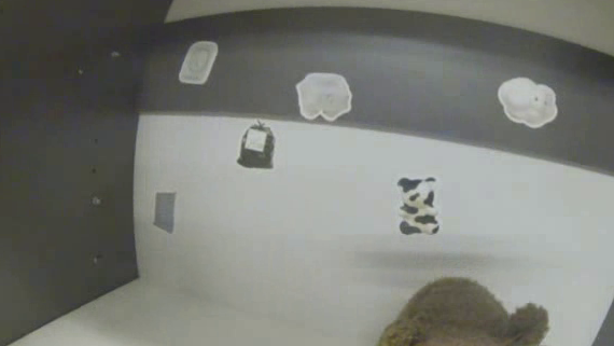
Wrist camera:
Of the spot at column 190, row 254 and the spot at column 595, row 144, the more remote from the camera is the spot at column 190, row 254.
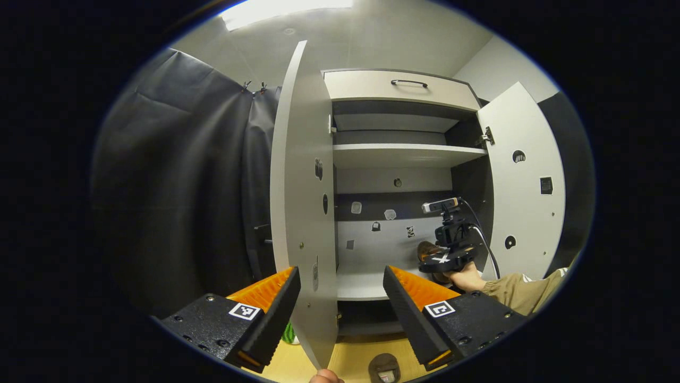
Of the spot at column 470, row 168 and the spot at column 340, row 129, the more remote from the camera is the spot at column 340, row 129.
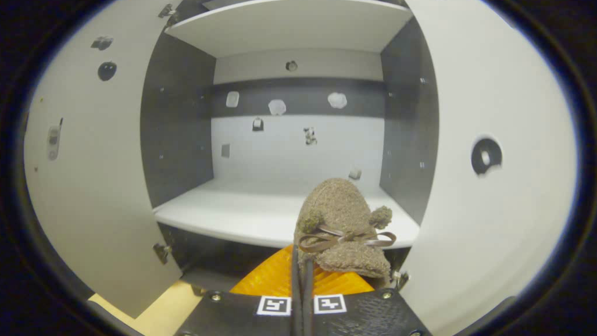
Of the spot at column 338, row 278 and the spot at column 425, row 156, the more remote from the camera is the spot at column 425, row 156.
